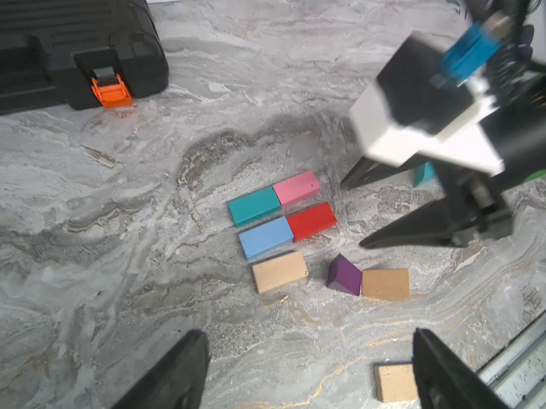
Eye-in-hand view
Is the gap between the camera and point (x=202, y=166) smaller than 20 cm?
No
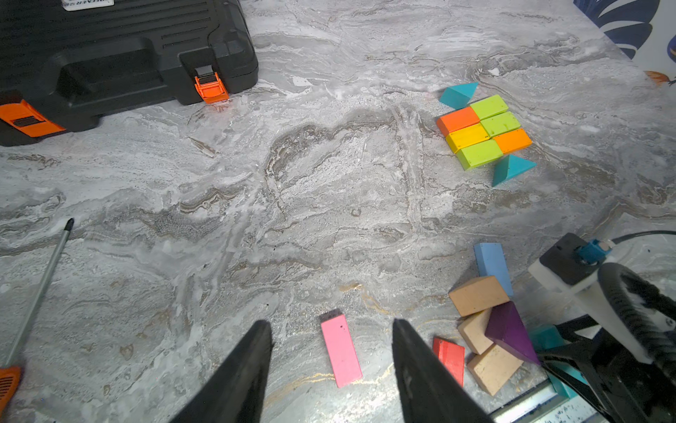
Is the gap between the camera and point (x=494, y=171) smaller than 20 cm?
No
